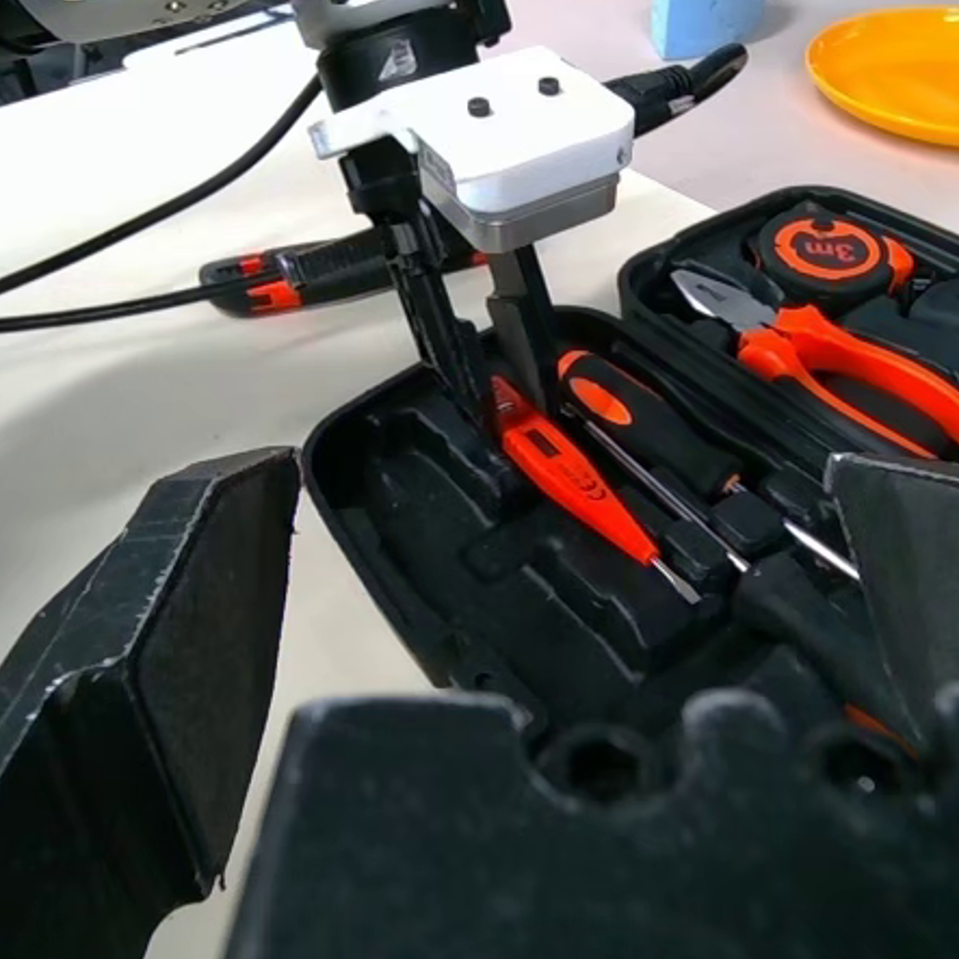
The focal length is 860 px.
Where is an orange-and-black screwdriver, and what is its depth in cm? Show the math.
Position in the image: (535, 444)
Edge pixels: (496, 406), (694, 603)
Apparent size = √((694 − 496)² + (603 − 406)²) = 279 px
True size ≈ 9.5 cm
Depth = focal length × true size / apparent size = 860 × 9.5 / 279 = 29.3 cm
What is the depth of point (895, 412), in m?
0.300
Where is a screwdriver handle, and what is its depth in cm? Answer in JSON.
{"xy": [622, 405], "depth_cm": 30.7}
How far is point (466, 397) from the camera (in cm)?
29.2
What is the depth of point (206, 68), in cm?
62.8
